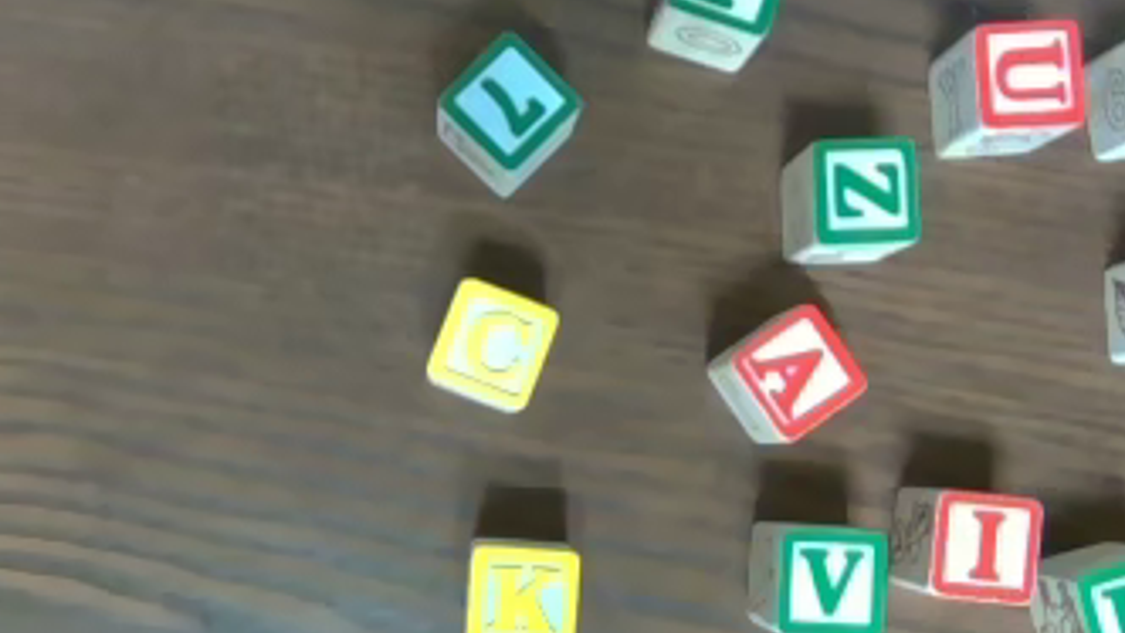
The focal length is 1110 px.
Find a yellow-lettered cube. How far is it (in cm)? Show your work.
Pixel: (496, 330)
Edge pixels: (472, 397), (512, 296)
Size in pixels = sqrt((512 - 472)**2 + (397 - 296)**2) = 109 px
Real size ~ 3.0 cm
Distance = focal length * real size / size in pixels = 1110 * 3.0 / 109 = 30.6 cm
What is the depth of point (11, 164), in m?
0.34
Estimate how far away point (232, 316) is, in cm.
33.7
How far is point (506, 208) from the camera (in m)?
0.34
